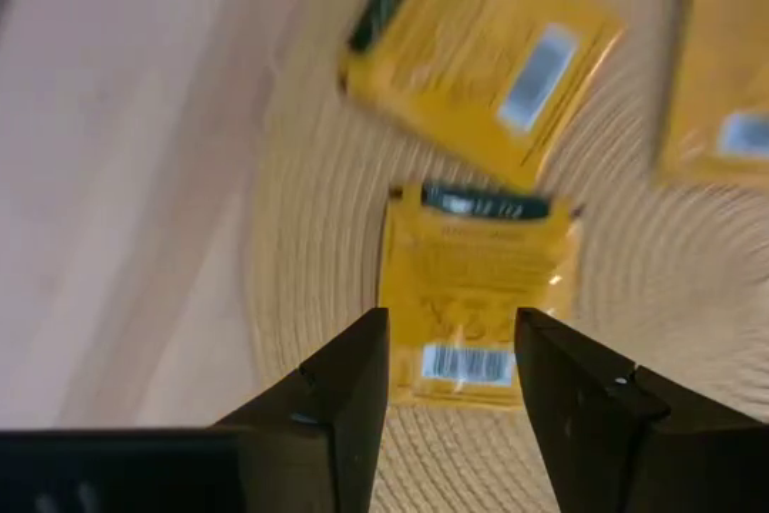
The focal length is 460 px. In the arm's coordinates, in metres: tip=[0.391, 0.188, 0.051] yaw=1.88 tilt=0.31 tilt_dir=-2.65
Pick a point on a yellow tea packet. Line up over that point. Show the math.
Yellow tea packet: pixel (479, 247)
Spot straight below the gripper: (456, 302)
Gap right in the image ≈ 0.007 m
Gap up in the image ≈ 0.019 m
Image right, in the arm's axes = (cos(yaw), sin(yaw)) = (cos(1.88), sin(1.88)) = (-0.304, 0.953)
Image up, in the arm's axes = (-sin(yaw), cos(yaw)) = (-0.953, -0.304)
Move = gap right · image right + gap up · image up = 0.007 · (-0.304, 0.953) + 0.019 · (-0.953, -0.304) = (-0.020, 0.001) m
Target = tip + move = (0.391, 0.188) + (-0.020, 0.001) = (0.371, 0.189) m
Distance to move = √((-0.020)² + 0.001²) = 0.02002 m
Already lined up (within 0.02 m)? 0.02002 ≥ 0.02, so no
